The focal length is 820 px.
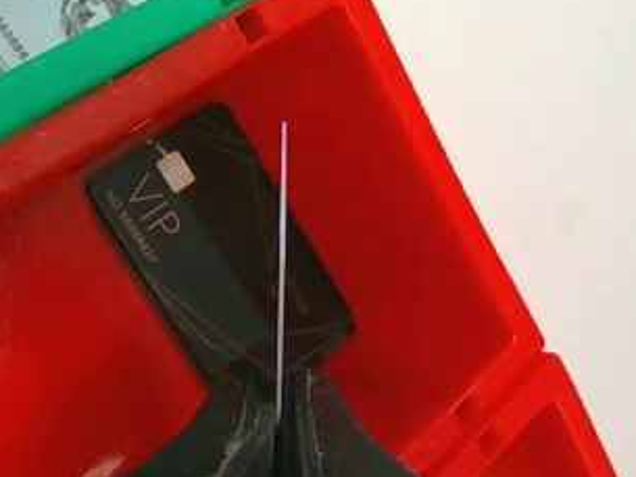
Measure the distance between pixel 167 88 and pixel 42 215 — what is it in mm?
77

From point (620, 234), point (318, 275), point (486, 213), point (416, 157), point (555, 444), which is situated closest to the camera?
point (416, 157)

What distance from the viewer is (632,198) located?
37.0 centimetres

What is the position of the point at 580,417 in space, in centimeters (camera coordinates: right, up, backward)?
(7.4, -5.0, -22.9)

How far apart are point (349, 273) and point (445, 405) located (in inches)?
2.47

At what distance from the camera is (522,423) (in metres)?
0.216

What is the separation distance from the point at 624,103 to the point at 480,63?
86mm

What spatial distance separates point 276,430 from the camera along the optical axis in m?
0.112

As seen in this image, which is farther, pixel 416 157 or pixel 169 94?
pixel 416 157

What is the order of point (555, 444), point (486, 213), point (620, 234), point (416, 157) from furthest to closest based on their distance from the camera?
point (620, 234), point (486, 213), point (555, 444), point (416, 157)

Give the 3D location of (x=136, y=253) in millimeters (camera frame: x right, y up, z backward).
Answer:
(-53, -4, -238)

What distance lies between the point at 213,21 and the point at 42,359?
108 mm

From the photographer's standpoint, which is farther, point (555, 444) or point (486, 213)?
point (486, 213)

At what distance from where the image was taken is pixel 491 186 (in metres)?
0.324

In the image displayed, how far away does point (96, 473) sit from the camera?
0.759 ft

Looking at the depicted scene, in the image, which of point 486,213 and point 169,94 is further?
point 486,213

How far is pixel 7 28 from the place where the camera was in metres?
0.220

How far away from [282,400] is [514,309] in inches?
4.61

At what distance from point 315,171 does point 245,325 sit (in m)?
0.053

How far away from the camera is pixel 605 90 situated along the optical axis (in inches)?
14.35

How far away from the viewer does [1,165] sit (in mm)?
152

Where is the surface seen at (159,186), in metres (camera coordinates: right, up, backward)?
(-0.047, 0.015, -0.242)

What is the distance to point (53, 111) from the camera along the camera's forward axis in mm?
161
